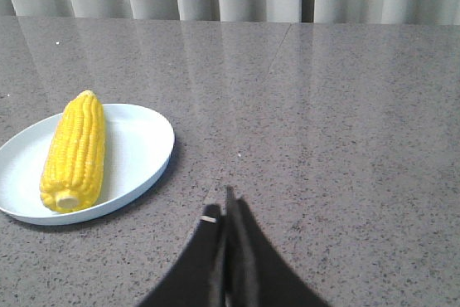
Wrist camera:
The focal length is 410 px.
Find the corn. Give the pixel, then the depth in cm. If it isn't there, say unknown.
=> 75,148, 37.4 cm
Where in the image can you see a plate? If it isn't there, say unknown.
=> 136,140
